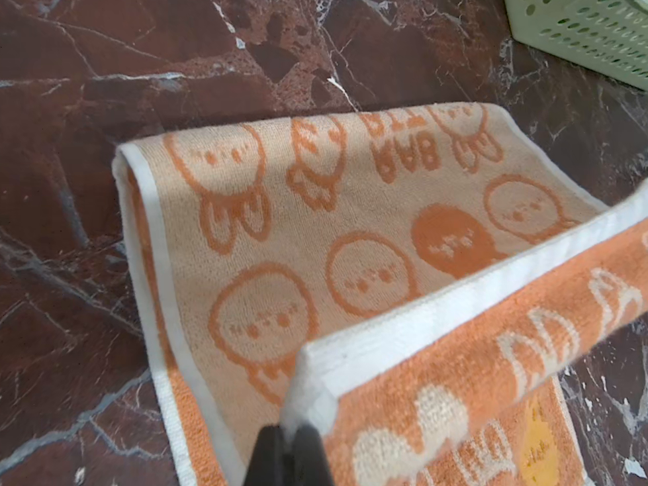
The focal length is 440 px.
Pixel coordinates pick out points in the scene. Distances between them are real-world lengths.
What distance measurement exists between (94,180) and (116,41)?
6.5 cm

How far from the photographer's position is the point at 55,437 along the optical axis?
0.159 meters

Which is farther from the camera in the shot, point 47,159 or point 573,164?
point 573,164

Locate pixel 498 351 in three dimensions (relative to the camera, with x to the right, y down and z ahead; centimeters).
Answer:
(5.6, 3.2, 15.3)

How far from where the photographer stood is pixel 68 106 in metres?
0.179

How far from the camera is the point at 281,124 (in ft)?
0.747

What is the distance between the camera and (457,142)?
29.4cm

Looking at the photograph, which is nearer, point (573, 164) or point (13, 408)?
point (13, 408)

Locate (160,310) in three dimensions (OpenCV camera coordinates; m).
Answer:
(-0.067, 0.025, 0.181)

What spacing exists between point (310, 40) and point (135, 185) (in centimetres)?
14.3

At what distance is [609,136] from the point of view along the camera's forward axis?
1.521ft

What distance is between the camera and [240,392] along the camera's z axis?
183 millimetres

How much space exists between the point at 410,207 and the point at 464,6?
0.208 meters

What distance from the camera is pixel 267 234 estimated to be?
211 mm

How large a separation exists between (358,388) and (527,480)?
0.717 ft

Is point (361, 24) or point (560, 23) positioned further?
point (560, 23)

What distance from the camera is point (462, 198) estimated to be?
278 millimetres

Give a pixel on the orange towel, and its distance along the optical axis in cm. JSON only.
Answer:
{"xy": [278, 230], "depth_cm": 21.5}
